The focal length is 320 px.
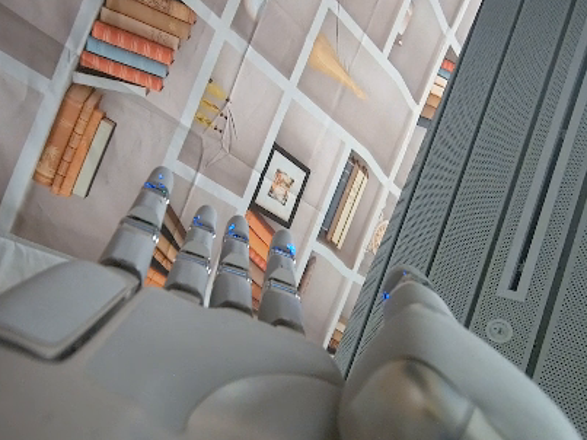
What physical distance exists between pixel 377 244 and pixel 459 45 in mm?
460

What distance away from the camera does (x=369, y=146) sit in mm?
698

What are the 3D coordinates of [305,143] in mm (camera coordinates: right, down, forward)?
(16, -128, 603)

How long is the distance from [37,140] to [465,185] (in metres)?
1.520

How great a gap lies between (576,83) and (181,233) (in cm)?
155.3

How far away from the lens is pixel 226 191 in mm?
525

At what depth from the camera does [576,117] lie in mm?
1306

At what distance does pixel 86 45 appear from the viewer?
385 mm

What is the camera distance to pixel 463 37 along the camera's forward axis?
2.681 feet

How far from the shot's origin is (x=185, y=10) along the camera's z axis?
0.451 metres

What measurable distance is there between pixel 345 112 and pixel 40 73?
495 mm

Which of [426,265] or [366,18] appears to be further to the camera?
[426,265]

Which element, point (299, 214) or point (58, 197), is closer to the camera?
point (58, 197)

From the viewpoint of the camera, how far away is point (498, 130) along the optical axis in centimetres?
148.9

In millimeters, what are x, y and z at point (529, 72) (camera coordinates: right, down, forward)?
(958, -561, 1509)

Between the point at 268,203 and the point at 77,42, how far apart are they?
345mm

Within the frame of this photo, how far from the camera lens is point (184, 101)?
465 millimetres

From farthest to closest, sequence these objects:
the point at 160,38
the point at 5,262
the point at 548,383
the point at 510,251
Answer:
the point at 510,251 > the point at 548,383 > the point at 160,38 > the point at 5,262

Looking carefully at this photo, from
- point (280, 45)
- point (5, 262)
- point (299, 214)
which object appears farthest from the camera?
point (299, 214)

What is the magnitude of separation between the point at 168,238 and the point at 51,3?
30.4cm

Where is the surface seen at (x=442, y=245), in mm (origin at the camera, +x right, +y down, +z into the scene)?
(603, 102, 1438)

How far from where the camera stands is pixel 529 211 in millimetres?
1273

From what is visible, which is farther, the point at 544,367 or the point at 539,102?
the point at 539,102
